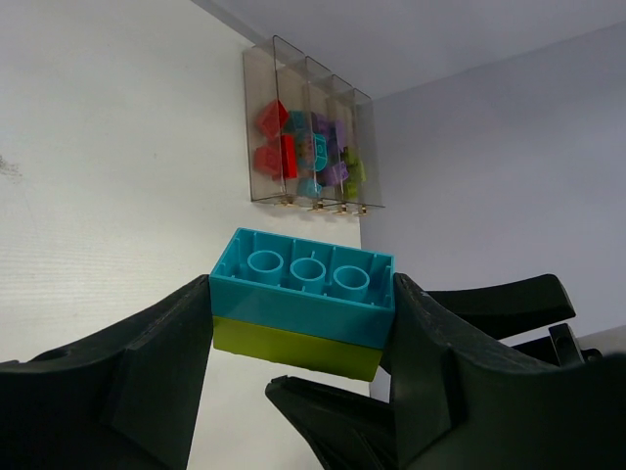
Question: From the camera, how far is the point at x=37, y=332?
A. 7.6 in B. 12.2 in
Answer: B. 12.2 in

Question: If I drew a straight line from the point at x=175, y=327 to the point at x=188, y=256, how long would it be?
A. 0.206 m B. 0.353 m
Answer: B. 0.353 m

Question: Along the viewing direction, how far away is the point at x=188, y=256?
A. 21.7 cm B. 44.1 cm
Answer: B. 44.1 cm

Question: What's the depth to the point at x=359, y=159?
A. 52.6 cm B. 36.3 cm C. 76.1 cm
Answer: C. 76.1 cm

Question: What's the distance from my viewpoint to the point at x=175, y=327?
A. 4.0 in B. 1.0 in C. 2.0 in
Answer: A. 4.0 in

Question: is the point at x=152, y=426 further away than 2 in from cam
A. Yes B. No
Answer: A. Yes

